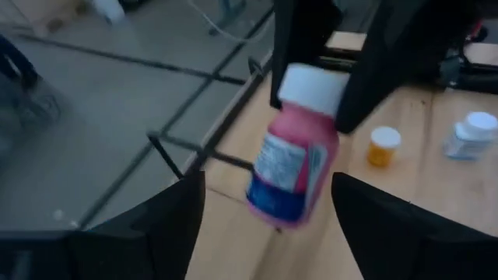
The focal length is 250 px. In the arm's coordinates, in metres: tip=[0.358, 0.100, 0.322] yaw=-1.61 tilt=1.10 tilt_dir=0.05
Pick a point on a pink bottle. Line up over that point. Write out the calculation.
Pink bottle: pixel (292, 159)
Where the gripper would land: (276, 200)
Offset right in the picture ≈ 0.009 m
Offset up in the picture ≈ 0.011 m
Picture right, in the arm's axes = (cos(yaw), sin(yaw)) = (cos(-1.61), sin(-1.61)) = (-0.039, -0.999)
Picture up, in the arm's axes = (-sin(yaw), cos(yaw)) = (0.999, -0.039)
Move = offset right · picture right + offset up · picture up = 0.009 · (-0.039, -0.999) + 0.011 · (0.999, -0.039) = (0.011, -0.009) m
Target = tip + move = (0.358, 0.100) + (0.011, -0.009) = (0.369, 0.091) m
Distance to move = √(0.011² + (-0.009)²) = 0.014 m
Already lined up (within 0.02 m)? 0.014 < 0.02, so yes
